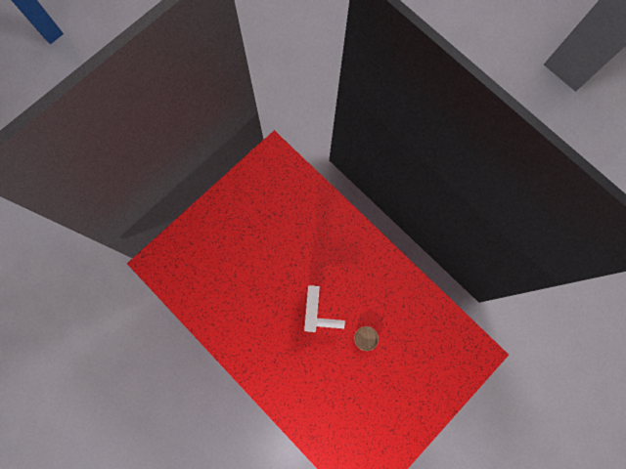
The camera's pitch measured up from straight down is 12 degrees.
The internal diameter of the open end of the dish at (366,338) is 6 cm.
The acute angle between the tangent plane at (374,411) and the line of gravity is 90 degrees.
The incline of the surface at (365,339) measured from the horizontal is 0 degrees.
